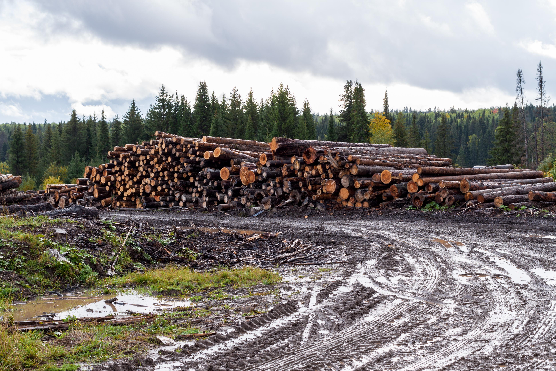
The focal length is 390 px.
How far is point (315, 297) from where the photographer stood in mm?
4965

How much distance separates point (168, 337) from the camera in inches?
141

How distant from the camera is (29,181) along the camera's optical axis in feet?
149

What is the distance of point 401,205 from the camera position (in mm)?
14516

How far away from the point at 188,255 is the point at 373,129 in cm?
5540

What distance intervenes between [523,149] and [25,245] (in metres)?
52.8

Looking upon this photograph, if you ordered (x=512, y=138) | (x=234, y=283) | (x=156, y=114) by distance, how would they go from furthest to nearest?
(x=156, y=114)
(x=512, y=138)
(x=234, y=283)

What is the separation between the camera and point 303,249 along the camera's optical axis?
8.55 metres

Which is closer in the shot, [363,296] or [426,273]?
[363,296]

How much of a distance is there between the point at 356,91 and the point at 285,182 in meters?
39.0

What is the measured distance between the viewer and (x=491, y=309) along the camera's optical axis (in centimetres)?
439

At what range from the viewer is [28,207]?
923 centimetres

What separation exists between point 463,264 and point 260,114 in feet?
202

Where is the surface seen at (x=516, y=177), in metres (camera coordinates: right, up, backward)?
(10.61, 0.35, -17.14)

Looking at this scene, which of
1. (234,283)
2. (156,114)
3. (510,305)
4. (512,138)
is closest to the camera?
(510,305)

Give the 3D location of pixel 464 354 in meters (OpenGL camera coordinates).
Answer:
(1.58, -1.43, -3.27)

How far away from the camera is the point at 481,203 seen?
12.9m

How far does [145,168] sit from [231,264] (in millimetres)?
14638

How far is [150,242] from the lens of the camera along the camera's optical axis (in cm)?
769

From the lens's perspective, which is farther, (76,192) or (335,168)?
(76,192)

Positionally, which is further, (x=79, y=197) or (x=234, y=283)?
(x=79, y=197)

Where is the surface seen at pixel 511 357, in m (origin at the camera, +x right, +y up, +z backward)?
(1.92, -1.42, -3.18)

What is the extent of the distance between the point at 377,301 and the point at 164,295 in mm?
2777
